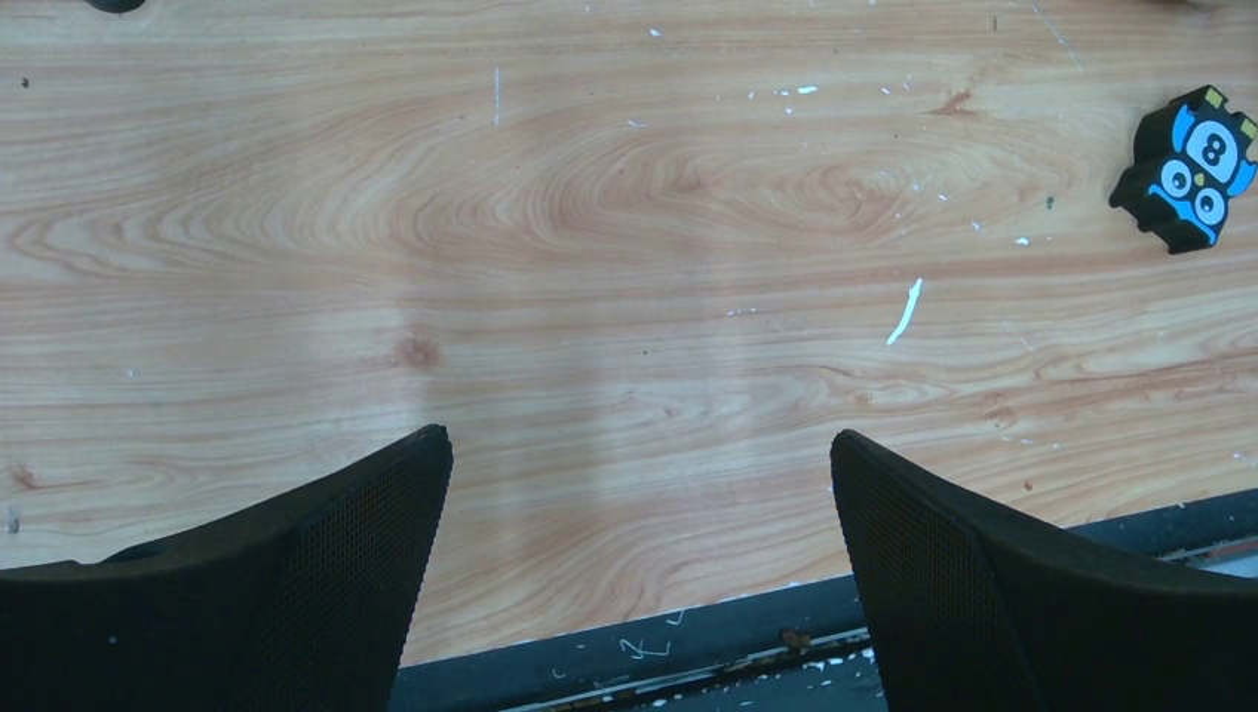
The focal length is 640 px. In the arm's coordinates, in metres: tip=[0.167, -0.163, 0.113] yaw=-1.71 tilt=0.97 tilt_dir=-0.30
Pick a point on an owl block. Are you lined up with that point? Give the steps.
Owl block: pixel (1190, 174)
Where the gripper would land, going straight down: (578, 429)
Error right in the picture ~ 0.283 m
Error up in the picture ~ 0.123 m
Picture right, in the arm's axes = (cos(yaw), sin(yaw)) = (cos(-1.71), sin(-1.71)) = (-0.139, -0.990)
Picture up, in the arm's axes = (-sin(yaw), cos(yaw)) = (0.990, -0.139)
Move = error right * picture right + error up * picture up = 0.283 * (-0.139, -0.990) + 0.123 * (0.990, -0.139) = (0.082, -0.297) m
Goal = tip + move = (0.167, -0.163) + (0.082, -0.297) = (0.249, -0.460) m
Length of the move = sqrt(0.082**2 + (-0.297)**2) = 0.308 m
Lined up (within 0.02 m)? 0.308 >= 0.02, so no
